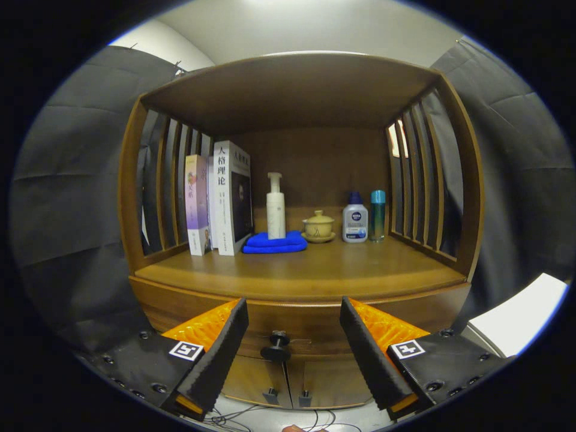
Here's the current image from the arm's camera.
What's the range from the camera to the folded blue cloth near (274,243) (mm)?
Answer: Looks like 396 millimetres.
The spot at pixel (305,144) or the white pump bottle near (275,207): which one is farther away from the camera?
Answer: Looks like the spot at pixel (305,144).
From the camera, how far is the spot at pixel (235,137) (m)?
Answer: 0.549 metres or so.
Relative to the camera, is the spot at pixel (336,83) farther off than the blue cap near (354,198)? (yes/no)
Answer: No.
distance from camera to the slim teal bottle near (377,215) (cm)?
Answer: Approximately 43.3 centimetres.
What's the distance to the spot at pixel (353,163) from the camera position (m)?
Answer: 0.517 metres or so.
